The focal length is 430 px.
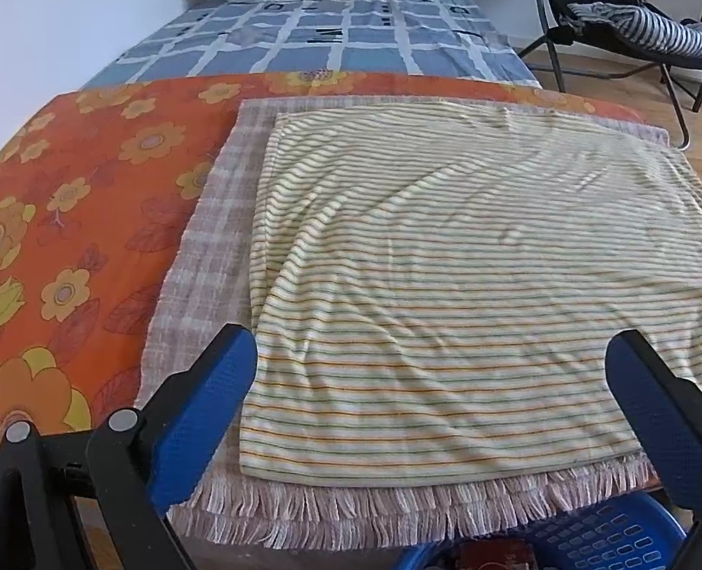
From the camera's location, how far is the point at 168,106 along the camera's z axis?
0.598m

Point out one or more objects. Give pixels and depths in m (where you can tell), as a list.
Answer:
- bed [43,223]
- yellow striped cloth [461,258]: 0.365 m
- blue plastic basket [607,557]: 0.319 m

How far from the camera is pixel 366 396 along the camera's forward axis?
0.945 feet

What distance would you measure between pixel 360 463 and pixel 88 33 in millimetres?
1044

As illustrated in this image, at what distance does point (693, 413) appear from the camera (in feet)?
0.200

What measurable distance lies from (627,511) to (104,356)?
0.455 metres

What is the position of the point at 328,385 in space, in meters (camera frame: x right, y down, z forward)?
(-0.017, 0.069, 0.292)

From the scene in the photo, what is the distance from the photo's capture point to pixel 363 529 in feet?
0.772

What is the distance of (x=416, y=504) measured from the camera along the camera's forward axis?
241mm

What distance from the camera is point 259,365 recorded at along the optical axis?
0.298 m

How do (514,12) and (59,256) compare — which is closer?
(59,256)

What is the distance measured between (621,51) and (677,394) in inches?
47.14

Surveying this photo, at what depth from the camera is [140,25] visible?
943mm

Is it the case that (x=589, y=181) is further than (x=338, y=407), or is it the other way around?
(x=589, y=181)

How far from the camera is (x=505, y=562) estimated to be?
1.334 feet

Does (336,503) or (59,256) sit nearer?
(336,503)

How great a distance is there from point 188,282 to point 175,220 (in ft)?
0.329

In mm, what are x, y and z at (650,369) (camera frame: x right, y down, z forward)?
(63, 21, 75)
